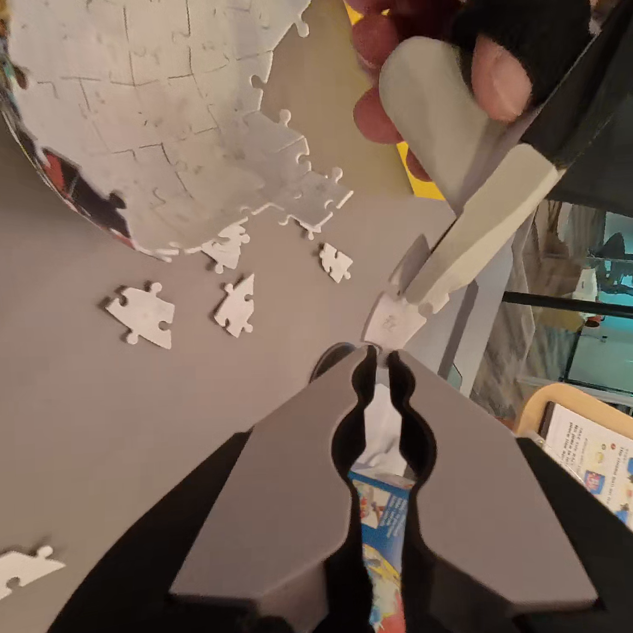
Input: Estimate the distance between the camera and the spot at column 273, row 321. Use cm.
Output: Its depth is about 33.8 centimetres.
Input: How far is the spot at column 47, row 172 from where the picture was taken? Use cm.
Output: Around 16.4 centimetres.
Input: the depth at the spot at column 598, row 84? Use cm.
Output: Somewhere near 11.5 centimetres.
